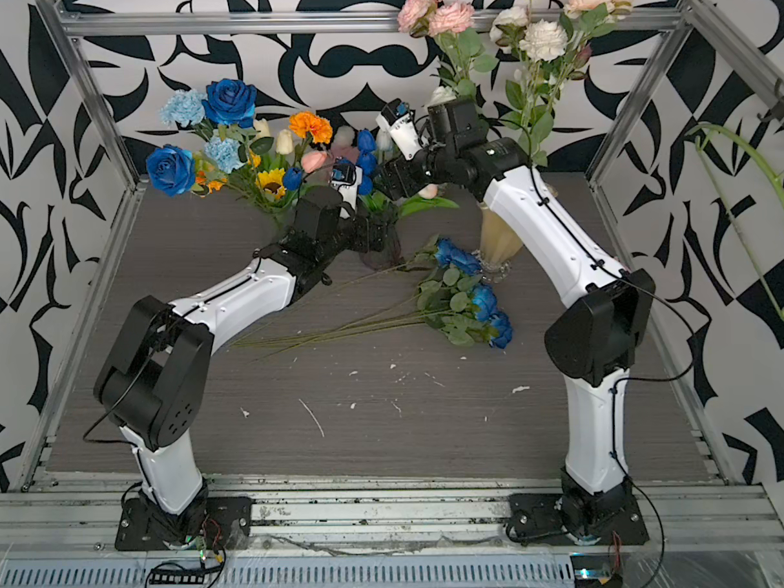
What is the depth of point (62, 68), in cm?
99.1
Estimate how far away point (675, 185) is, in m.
0.99
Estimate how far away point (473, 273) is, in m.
0.99
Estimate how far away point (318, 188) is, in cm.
72.0
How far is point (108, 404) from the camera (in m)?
0.49
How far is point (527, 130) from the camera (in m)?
0.91
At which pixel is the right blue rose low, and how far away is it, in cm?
(483, 329), 93.2 cm
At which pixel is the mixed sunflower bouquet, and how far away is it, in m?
(215, 136), 0.668 m
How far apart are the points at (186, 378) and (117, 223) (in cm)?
84.8
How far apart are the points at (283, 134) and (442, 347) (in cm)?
50.0
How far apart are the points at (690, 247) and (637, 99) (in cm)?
34.8
